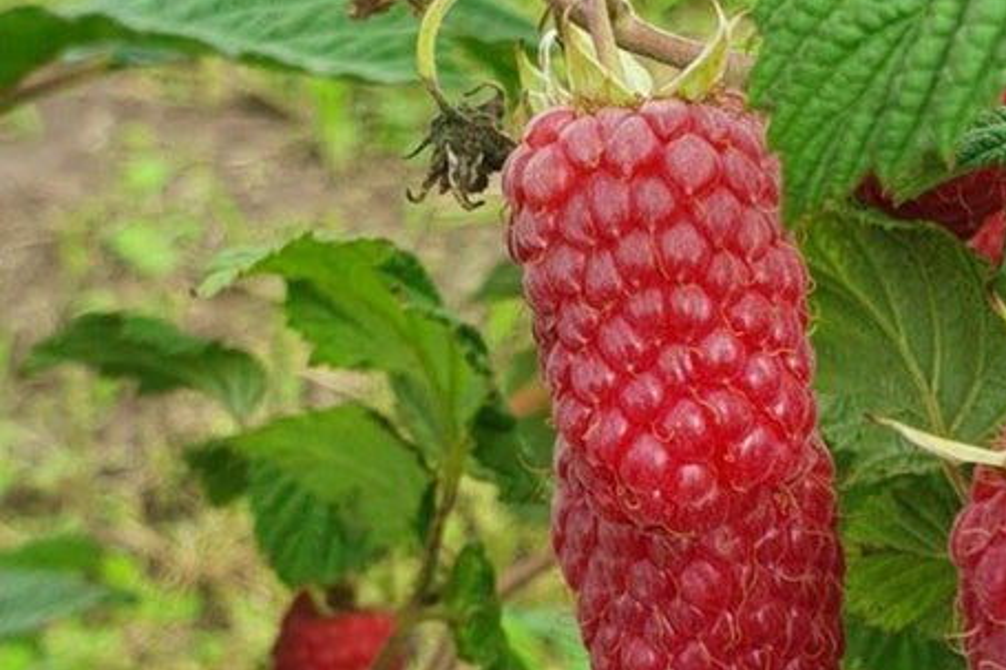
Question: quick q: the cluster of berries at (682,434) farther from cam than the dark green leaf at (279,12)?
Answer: no

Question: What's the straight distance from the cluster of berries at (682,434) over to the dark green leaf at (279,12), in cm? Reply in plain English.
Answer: A straight line from the cluster of berries at (682,434) to the dark green leaf at (279,12) would be 15.7 cm long.

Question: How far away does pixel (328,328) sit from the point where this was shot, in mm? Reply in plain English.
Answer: The depth of pixel (328,328) is 333 mm.

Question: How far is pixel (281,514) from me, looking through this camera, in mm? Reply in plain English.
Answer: The z-distance from the camera to pixel (281,514) is 383 mm.

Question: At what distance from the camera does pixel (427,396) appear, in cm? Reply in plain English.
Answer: Pixel (427,396) sits 33.9 cm from the camera.

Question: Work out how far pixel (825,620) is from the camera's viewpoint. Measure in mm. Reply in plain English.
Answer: From the lens, pixel (825,620) is about 270 mm away.

